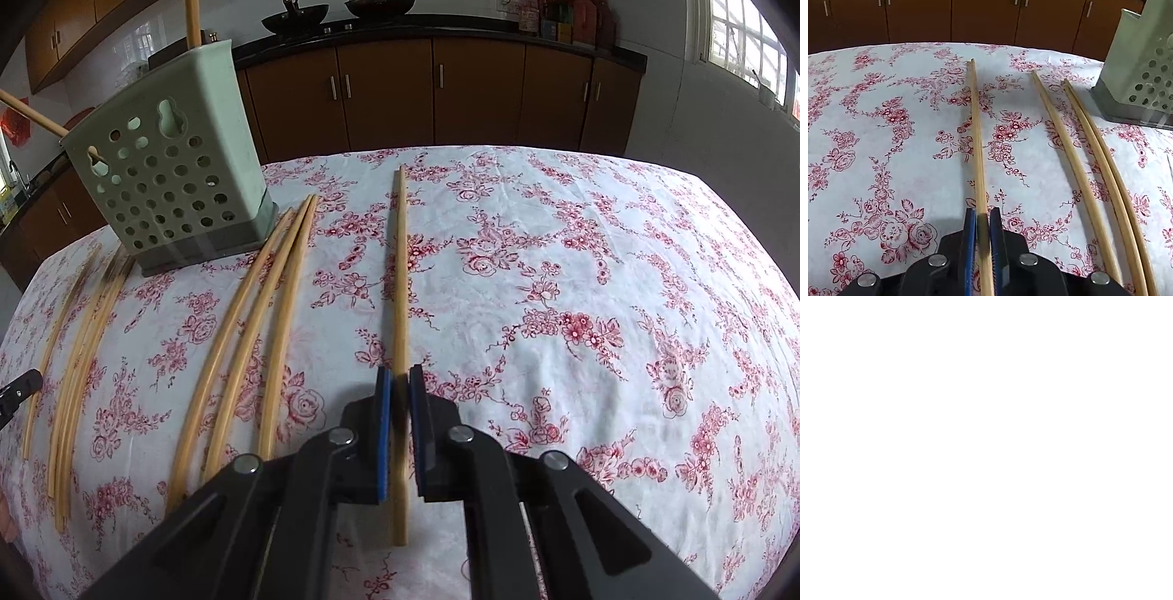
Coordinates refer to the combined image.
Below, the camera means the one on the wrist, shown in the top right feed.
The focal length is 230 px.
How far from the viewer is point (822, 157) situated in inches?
5.55

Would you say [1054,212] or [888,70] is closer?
[1054,212]

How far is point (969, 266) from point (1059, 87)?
0.206 metres

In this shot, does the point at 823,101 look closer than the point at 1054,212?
No

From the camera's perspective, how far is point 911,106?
0.616 ft

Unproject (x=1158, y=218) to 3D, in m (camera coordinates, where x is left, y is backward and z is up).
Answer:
(-0.131, -0.137, -0.053)

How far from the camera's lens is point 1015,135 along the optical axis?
0.579 ft

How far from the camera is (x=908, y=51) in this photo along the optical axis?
0.819ft

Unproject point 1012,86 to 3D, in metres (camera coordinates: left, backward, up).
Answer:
(-0.022, -0.221, 0.061)

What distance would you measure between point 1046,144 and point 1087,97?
9.8 centimetres

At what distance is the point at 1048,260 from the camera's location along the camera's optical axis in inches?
2.96

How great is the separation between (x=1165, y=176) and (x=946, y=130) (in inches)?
7.92

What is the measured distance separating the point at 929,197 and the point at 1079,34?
142.6cm

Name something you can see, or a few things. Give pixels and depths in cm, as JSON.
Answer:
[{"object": "floral tablecloth", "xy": [842, 147], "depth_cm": 15.0}, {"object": "chopstick", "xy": [978, 147], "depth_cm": 16.1}]

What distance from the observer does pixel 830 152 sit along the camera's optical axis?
14.5cm

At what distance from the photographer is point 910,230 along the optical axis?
0.388 feet

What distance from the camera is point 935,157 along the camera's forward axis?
0.505ft

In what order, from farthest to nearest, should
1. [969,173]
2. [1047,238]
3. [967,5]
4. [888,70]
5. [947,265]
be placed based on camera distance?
[967,5], [888,70], [969,173], [1047,238], [947,265]
